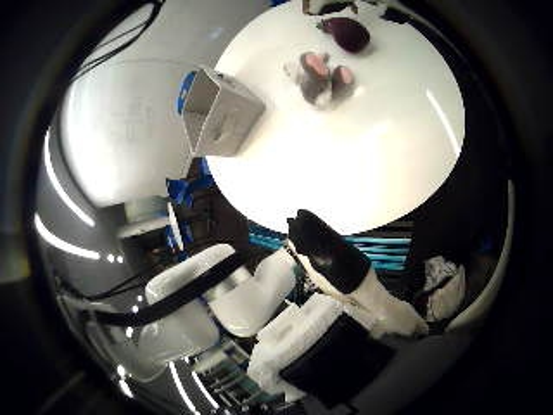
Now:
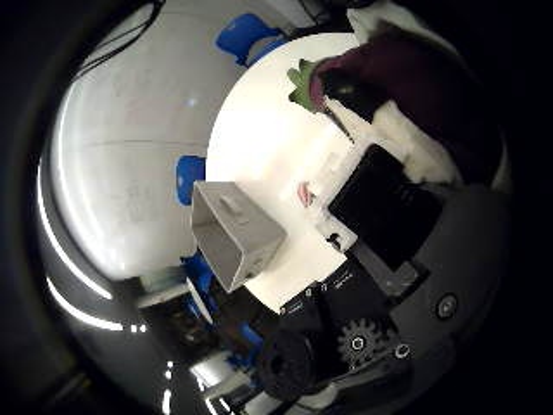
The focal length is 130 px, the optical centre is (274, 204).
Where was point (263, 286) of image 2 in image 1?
[232, 175]
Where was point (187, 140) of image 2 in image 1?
[199, 61]
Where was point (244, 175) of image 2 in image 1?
[245, 69]
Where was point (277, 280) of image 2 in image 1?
[245, 163]
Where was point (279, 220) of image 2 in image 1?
[263, 97]
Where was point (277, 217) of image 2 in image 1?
[262, 95]
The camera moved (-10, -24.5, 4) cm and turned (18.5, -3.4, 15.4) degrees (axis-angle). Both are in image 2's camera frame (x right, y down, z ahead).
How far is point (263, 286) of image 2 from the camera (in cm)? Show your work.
In image 1: (232, 175)
Lens distortion: too large to triangulate
Depth: about 48.4 cm
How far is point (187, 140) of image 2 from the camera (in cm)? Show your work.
In image 1: (199, 61)
Lens distortion: too large to triangulate
Depth: about 140.8 cm
